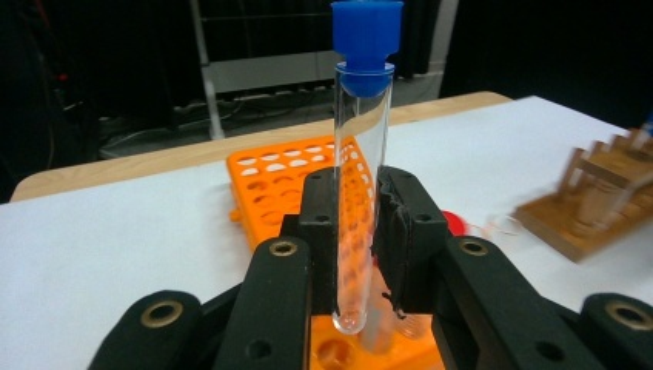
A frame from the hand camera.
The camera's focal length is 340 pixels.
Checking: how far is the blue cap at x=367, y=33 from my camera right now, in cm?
~6.2 cm
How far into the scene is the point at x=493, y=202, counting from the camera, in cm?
~35.1 cm
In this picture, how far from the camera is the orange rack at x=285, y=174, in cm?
~30.1 cm
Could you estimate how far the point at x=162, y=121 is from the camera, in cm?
~159.6 cm
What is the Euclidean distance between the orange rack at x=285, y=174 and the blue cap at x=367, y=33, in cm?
~24.4 cm
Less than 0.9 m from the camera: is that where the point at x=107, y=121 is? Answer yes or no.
no
